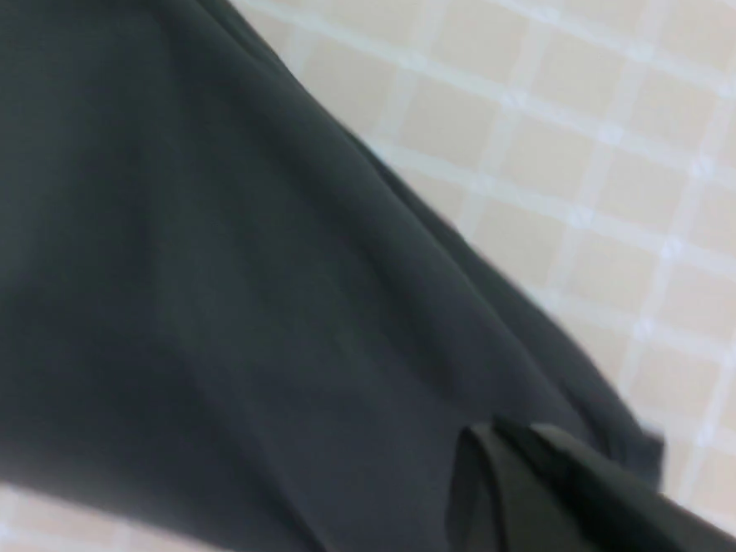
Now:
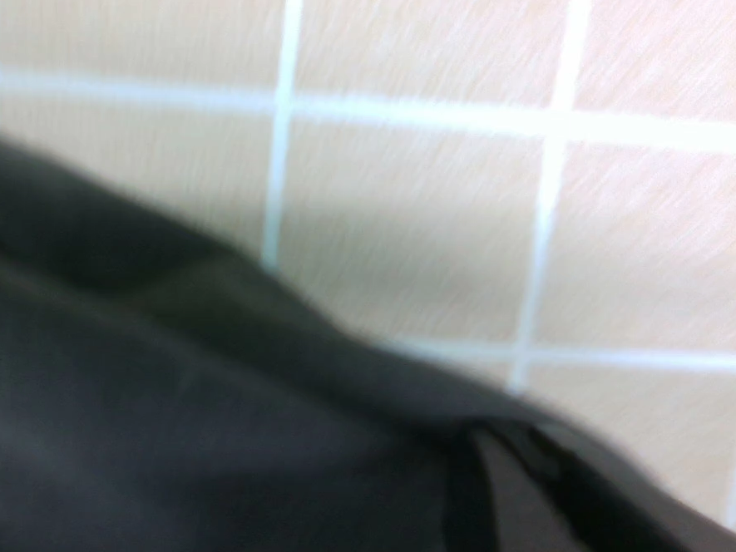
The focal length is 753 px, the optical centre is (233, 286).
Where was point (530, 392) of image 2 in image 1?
[526, 293]
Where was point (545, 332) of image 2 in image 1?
[536, 268]
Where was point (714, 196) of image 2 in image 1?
[612, 225]
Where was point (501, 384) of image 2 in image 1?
[515, 286]
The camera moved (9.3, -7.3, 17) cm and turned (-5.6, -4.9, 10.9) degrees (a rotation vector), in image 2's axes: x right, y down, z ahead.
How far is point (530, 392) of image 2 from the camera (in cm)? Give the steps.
Same point in image 1: (526, 293)
Lens distortion: small
With the camera's turn undone = (526, 293) rotated by (5.6, 4.9, -10.9) degrees = (594, 154)
Shift in y = 154 - 392 = -238 px
Pixels from centre = 154 - 286 = -132 px
Depth = (focal length × move down - pixels from centre × move ahead) / shift = (753 × (-7.3) - (-132) × 17) / (-238) = (-5496.9 - (-2244)) / (-238) = -3252.9 / (-238) = 13.7 cm
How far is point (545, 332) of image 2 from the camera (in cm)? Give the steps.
Same point in image 1: (536, 268)
Lens distortion: small
With the camera's turn undone = (536, 268) rotated by (5.6, 4.9, -10.9) degrees = (601, 126)
Shift in y = 126 - 332 = -206 px
Pixels from centre = 126 - 286 = -160 px
Depth = (focal length × move down - pixels from centre × move ahead) / shift = (753 × (-7.3) - (-160) × 17) / (-206) = (-5496.9 - (-2720)) / (-206) = -2776.9 / (-206) = 13.5 cm
